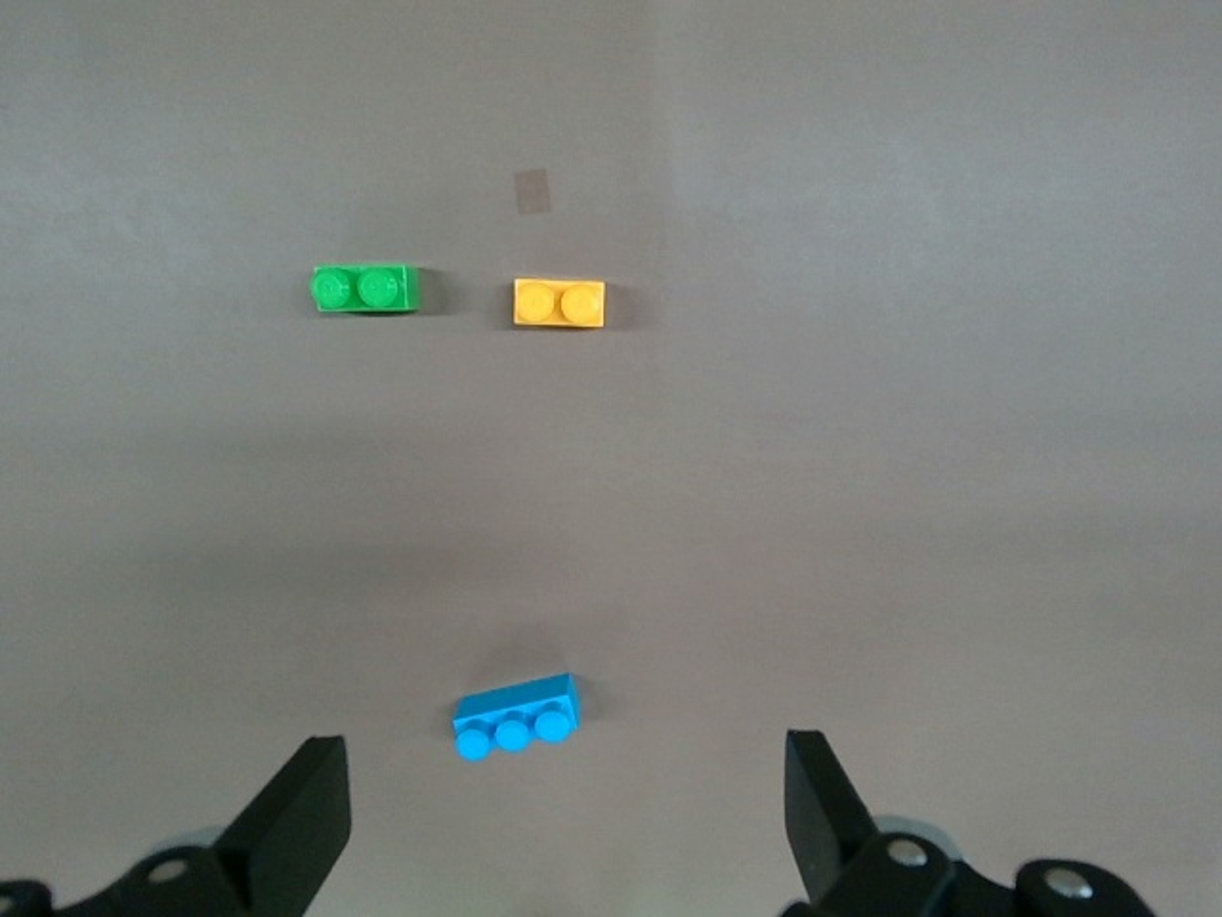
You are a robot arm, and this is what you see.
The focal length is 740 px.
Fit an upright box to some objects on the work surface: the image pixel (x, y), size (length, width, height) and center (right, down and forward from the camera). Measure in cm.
green toy brick: [365, 287], [6.3, 3.2, 5.3], [-16.9, -11.9, 52.3] cm
yellow toy brick: [554, 302], [6.0, 3.1, 5.2], [-3.5, -11.0, 52.7] cm
blue toy brick: [548, 709], [9.8, 3.9, 5.1], [-7.3, 20.2, 59.1] cm

